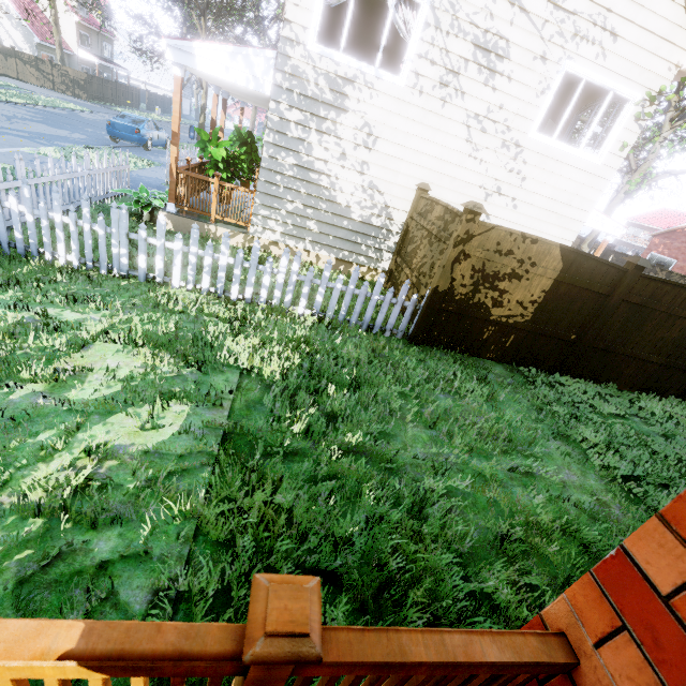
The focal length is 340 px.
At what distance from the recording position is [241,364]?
4277 millimetres

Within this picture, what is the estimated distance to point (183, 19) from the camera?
41219 mm

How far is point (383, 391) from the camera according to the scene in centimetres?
448

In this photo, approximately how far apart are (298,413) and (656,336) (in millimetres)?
7517

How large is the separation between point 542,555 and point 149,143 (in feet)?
72.4

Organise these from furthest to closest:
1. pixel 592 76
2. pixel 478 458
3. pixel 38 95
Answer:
1. pixel 38 95
2. pixel 592 76
3. pixel 478 458

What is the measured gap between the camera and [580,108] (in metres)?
9.51

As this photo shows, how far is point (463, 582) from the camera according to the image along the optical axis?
2.83 m

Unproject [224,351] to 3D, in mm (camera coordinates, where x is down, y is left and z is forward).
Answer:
(101, 1492, 4320)

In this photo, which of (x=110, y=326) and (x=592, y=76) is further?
(x=592, y=76)

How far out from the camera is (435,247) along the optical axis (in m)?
6.40

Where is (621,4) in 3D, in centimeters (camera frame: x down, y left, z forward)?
(-648, -533, 657)

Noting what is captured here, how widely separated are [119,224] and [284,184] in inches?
147

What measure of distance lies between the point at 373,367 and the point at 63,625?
14.5ft

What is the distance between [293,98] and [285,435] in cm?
680

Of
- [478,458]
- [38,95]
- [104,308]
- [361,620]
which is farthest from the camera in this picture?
[38,95]

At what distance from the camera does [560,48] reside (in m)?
6.85

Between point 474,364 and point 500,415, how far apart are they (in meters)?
1.36

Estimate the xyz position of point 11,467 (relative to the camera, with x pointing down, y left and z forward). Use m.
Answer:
(0.92, 2.45, 2.53)

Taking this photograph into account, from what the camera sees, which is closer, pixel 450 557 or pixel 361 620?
pixel 361 620

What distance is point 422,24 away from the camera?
21.2 feet

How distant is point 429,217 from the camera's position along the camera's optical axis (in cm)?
700
